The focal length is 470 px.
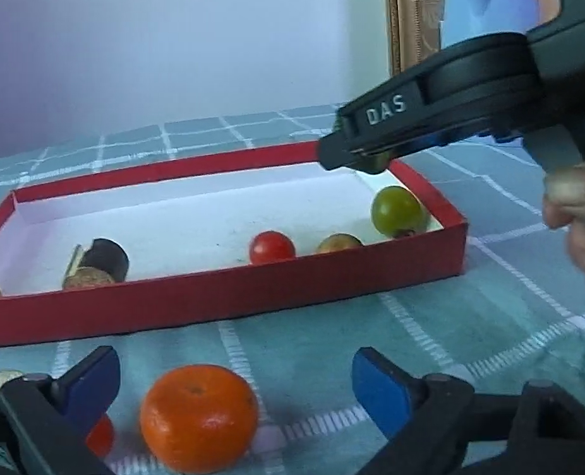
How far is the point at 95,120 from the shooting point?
1.157 m

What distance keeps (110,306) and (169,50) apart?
1.032 metres

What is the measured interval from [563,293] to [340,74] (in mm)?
1005

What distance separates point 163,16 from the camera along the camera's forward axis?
3.462 ft

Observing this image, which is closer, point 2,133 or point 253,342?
point 253,342

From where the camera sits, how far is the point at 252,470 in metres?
0.160

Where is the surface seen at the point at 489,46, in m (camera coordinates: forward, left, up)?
(0.128, -0.062, 0.058)

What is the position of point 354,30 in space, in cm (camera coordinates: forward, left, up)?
(109.8, -16.6, 51.7)

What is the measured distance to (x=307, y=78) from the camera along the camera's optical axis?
45.36 inches

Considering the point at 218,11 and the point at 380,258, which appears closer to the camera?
the point at 380,258

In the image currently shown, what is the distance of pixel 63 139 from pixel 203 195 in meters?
0.977

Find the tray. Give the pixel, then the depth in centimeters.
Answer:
(271, 248), 27.7 centimeters

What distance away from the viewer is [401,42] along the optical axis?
1.005 m

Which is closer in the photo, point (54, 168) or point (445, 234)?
point (445, 234)

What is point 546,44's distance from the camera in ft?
0.411

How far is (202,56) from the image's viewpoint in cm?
111.1

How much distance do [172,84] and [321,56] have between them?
38.8 cm

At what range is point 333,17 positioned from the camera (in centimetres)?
108.3
